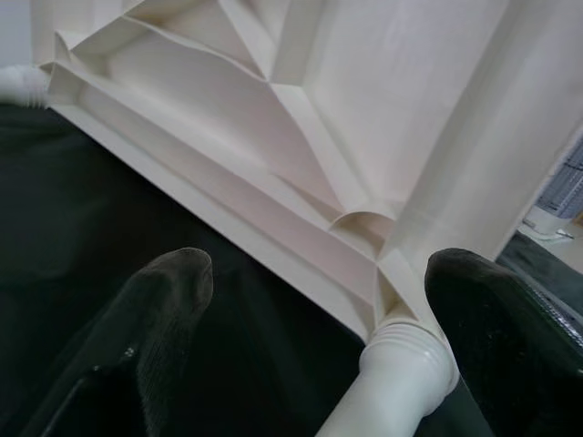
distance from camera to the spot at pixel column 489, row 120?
19.7 centimetres
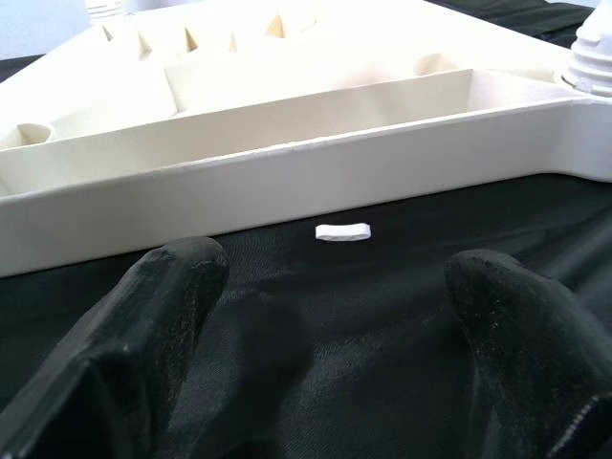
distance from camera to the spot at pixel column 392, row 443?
10.0 centimetres
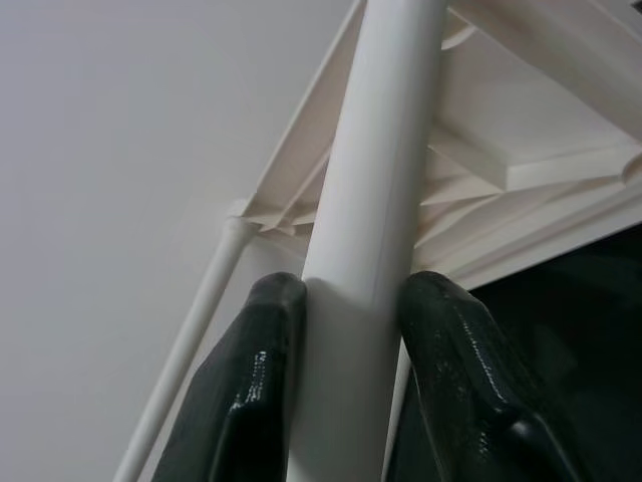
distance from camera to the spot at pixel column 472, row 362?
6.3 centimetres
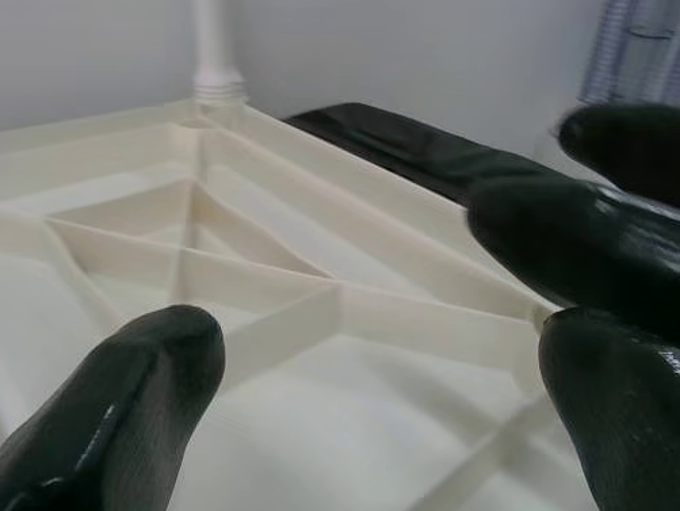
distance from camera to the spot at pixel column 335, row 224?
42.5 centimetres
